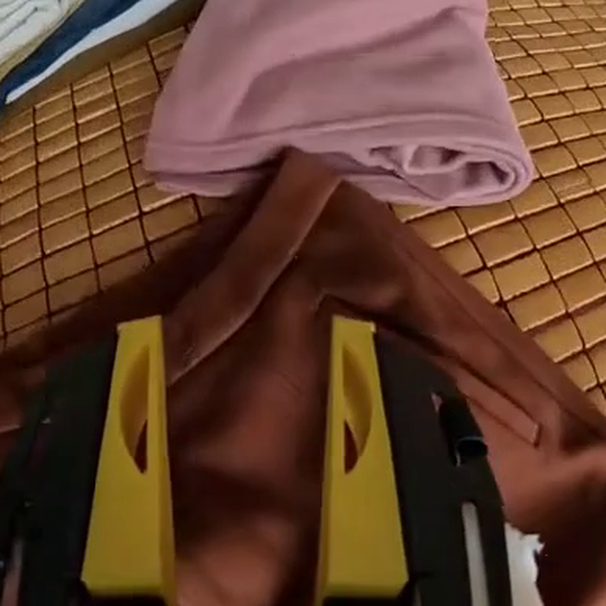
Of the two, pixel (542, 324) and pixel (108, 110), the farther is pixel (108, 110).
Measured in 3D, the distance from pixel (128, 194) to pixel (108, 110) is 9.7 cm.
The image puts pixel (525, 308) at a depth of 24.9 cm.
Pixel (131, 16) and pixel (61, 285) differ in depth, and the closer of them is pixel (61, 285).
